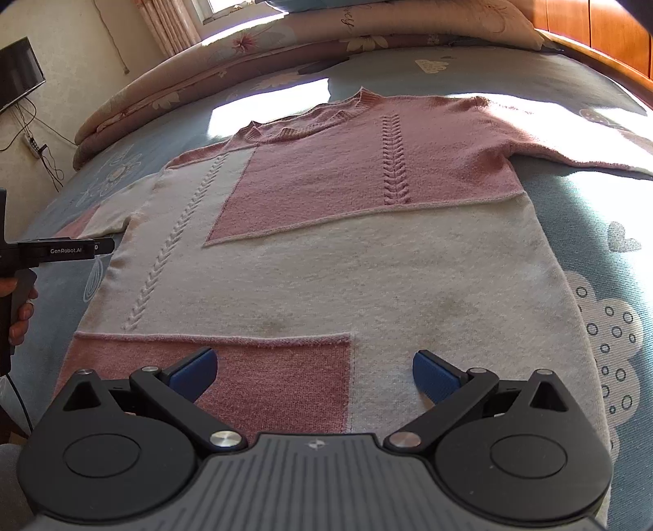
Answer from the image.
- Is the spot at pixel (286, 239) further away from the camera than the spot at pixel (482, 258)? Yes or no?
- Yes
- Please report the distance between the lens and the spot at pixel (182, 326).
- 21.3cm
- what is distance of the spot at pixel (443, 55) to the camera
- 53.2cm
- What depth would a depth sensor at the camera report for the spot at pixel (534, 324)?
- 14.0cm
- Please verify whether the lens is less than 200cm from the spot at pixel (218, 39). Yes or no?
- Yes
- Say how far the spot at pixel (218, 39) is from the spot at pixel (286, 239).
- 94.6cm
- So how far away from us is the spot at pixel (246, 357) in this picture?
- 18.3cm
